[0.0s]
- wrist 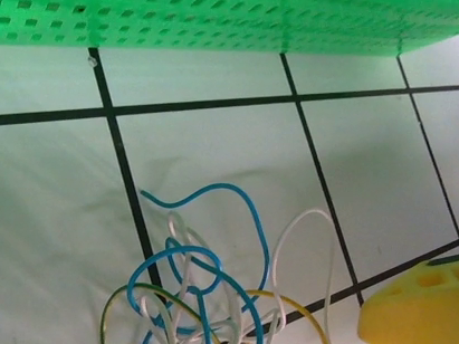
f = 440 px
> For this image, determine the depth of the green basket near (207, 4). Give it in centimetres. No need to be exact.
approx. 15 centimeters
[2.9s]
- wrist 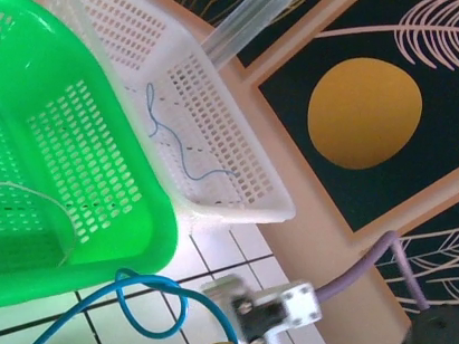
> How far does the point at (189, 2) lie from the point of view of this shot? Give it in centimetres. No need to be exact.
approx. 72 centimeters
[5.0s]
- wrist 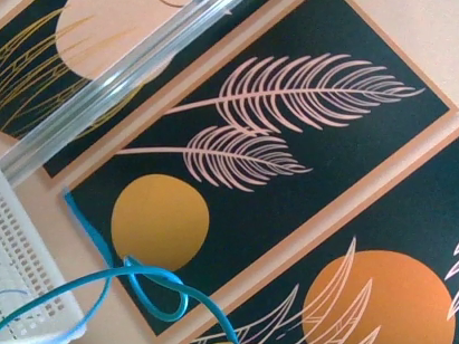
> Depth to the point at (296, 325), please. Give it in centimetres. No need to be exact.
approx. 69 centimeters
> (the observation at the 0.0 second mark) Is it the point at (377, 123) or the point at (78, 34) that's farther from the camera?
the point at (377, 123)
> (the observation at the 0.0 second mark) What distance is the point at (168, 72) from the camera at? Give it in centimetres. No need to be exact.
approx. 19 centimeters
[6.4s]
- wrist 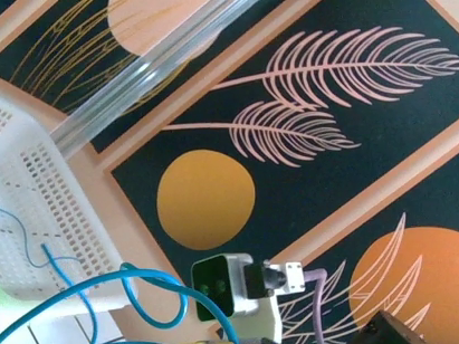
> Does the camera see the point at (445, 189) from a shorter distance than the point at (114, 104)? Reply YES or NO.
YES
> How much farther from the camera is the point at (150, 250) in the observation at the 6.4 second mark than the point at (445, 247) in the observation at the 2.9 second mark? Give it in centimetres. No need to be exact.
14 centimeters
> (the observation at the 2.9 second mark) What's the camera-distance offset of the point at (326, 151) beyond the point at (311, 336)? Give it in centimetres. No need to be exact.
approx. 12 centimeters
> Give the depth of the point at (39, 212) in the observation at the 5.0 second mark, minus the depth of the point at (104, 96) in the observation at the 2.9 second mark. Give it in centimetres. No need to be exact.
42 centimeters
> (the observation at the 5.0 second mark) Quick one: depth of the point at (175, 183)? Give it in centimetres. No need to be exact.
approx. 78 centimeters
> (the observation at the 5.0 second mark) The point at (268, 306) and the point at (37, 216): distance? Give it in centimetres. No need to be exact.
approx. 45 centimeters
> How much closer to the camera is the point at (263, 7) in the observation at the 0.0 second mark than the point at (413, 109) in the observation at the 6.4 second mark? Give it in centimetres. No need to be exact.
56 centimeters
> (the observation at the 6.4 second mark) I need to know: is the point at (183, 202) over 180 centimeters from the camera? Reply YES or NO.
NO
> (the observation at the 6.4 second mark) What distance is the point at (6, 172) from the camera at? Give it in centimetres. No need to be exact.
approx. 67 centimeters
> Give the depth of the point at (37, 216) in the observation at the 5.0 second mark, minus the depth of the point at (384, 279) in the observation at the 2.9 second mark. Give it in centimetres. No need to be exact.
13 centimeters
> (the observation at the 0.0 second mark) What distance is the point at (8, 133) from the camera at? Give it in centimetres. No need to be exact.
approx. 15 centimeters
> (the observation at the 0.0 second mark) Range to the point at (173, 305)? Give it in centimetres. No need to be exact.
approx. 16 centimeters
